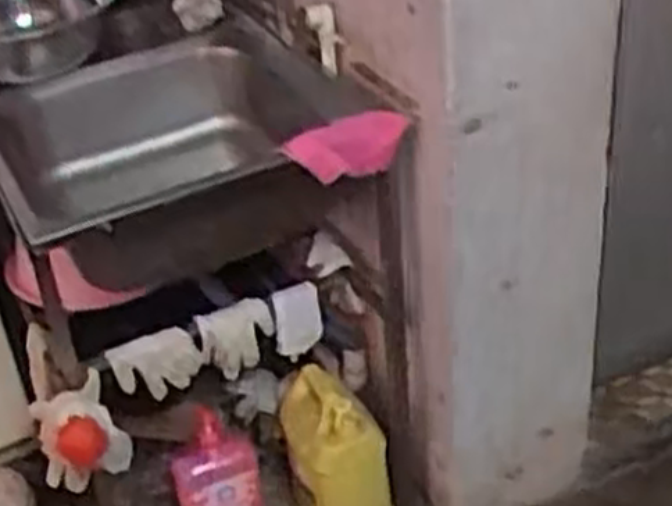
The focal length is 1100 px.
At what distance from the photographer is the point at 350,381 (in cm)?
195.7

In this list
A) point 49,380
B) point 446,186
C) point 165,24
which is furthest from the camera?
point 165,24

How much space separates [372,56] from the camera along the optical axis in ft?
4.992

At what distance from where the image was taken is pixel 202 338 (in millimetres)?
1761

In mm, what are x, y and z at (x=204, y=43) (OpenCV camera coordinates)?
(-219, -349, 1838)

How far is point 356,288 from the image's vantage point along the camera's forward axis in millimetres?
1820

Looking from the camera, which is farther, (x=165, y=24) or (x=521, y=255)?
(x=165, y=24)

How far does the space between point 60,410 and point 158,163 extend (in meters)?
0.452

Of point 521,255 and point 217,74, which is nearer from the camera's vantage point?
point 521,255

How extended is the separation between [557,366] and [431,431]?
23.1 centimetres

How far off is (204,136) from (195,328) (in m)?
0.334

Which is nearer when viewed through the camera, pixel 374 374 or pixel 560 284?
pixel 560 284

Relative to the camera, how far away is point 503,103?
1407 mm

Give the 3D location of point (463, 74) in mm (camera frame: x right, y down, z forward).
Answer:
(163, -229, 1410)

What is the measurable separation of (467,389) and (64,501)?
0.733m

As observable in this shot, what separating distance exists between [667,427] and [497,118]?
36.11 inches

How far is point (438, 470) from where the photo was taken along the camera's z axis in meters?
1.790

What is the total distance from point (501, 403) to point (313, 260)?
0.398 meters

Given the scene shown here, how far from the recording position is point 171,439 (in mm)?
2056

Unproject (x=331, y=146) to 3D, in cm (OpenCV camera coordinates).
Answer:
(-0.6, -13.4, 138.8)

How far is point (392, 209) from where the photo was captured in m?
1.643

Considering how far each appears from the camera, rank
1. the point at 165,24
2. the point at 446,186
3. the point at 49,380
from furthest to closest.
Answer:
the point at 165,24, the point at 49,380, the point at 446,186

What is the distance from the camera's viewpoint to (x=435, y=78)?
1.431m
